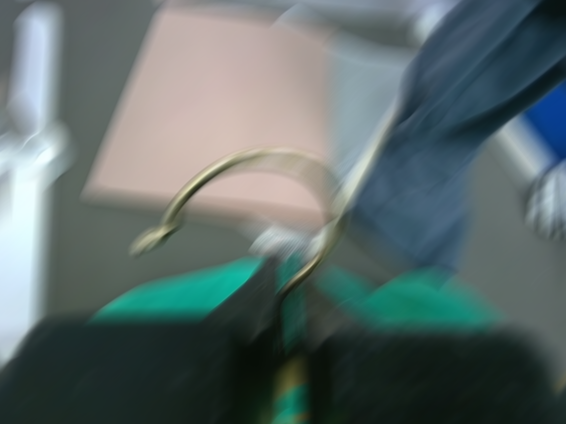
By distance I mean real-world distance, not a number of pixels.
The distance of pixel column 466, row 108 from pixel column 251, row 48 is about 11.1 inches.
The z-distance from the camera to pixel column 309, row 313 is 3.1 inches.
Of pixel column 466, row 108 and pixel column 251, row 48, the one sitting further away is pixel column 251, row 48.
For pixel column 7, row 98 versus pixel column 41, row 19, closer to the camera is pixel column 7, row 98.
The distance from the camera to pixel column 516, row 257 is 16.7 inches.
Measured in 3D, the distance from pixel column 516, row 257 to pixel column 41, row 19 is 24.5 inches.
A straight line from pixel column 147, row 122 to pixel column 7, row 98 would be 5.1 inches long.
